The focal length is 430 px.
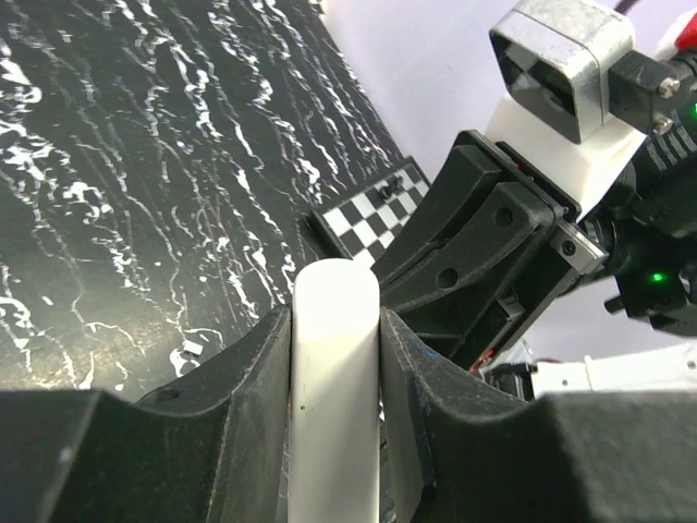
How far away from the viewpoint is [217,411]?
0.061m

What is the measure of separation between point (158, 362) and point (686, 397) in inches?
16.60

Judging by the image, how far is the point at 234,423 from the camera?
0.223ft

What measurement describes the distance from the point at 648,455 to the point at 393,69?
889mm

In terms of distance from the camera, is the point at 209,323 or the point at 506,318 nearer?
the point at 506,318

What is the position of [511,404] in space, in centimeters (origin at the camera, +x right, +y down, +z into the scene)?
(2.8, 2.3, 6.9)

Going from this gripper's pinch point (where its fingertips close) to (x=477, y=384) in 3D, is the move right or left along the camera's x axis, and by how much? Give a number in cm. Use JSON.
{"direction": "right", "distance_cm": 2.8}

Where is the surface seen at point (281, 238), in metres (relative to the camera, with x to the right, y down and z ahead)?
(-0.076, -0.035, 0.553)

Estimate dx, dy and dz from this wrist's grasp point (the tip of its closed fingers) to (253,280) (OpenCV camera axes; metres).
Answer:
(-0.100, 0.000, 0.350)

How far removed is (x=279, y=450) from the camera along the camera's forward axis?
0.119 m

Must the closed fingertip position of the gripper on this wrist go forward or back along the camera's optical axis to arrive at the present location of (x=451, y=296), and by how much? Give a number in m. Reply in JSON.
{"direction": "forward", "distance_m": 0.045}

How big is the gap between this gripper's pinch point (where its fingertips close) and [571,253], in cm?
9.3

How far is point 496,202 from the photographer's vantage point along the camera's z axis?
16.2cm

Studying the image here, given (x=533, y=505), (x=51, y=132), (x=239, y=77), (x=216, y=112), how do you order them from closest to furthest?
(x=533, y=505) < (x=51, y=132) < (x=216, y=112) < (x=239, y=77)

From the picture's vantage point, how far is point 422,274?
0.180 meters

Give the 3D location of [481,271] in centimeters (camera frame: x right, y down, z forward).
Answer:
(5.5, 0.3, 16.6)

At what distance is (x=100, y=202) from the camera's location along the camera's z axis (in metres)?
0.422

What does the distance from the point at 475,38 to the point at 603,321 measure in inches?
21.08

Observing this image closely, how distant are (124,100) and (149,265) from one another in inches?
8.05

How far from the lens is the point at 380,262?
0.194 metres

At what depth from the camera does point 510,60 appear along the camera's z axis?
14.9 centimetres

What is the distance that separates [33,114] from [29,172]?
67 millimetres

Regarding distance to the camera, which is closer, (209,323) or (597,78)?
(597,78)

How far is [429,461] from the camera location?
0.067m

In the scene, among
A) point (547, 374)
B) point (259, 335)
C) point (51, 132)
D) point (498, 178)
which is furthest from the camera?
point (547, 374)

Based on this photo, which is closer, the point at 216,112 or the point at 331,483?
the point at 331,483

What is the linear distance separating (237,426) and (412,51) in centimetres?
85.0
